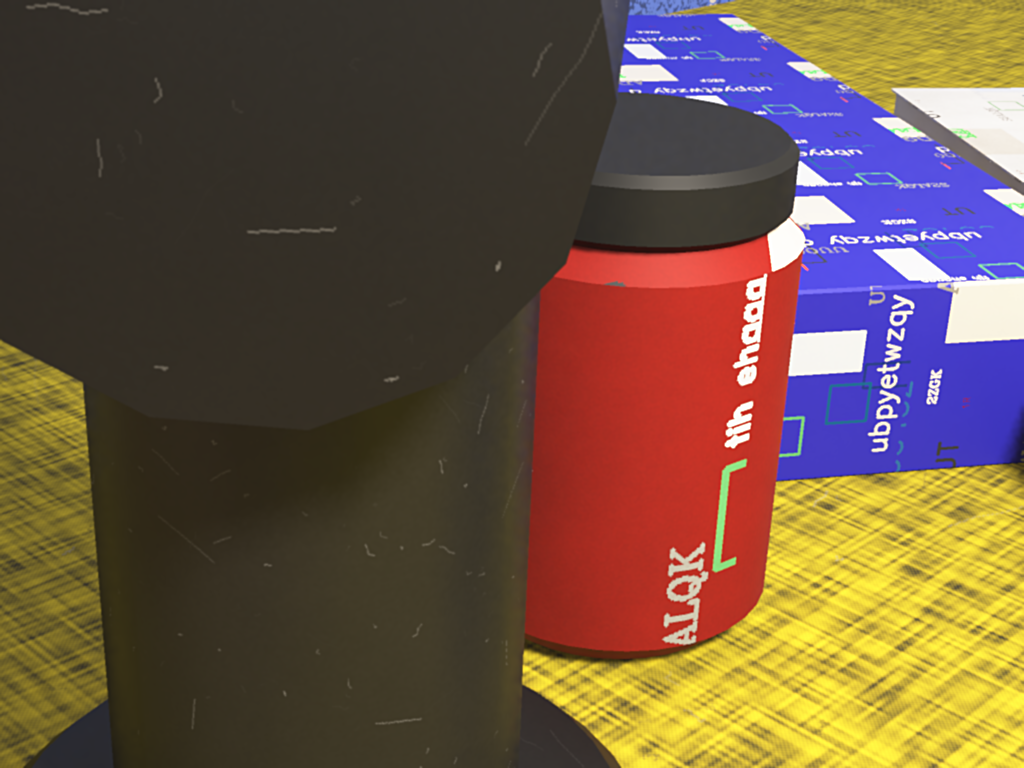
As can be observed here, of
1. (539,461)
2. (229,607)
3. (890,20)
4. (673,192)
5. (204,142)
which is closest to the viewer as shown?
(204,142)

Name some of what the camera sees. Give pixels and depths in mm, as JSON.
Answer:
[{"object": "jar", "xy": [664, 383], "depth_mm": 311}]

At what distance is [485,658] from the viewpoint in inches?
8.35

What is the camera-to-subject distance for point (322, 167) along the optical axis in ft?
0.520

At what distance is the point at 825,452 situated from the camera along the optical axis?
418 mm

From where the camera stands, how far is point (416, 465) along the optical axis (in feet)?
0.626

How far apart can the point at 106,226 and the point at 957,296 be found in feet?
0.942

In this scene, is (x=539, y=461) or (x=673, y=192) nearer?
(x=673, y=192)

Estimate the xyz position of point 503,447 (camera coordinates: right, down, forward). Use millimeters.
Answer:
(-1, 8, 201)

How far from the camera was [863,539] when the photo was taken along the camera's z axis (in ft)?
1.292

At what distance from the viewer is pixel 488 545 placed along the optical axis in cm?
20.5

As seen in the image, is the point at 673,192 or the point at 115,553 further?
the point at 673,192

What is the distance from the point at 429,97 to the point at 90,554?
0.807 feet

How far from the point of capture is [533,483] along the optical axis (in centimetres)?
32.6

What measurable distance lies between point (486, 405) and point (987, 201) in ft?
1.016

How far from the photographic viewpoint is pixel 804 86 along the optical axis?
58.2 centimetres

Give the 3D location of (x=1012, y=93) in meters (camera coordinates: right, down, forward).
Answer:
(0.221, -0.128, 0.722)

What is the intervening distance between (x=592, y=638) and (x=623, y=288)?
0.077 meters
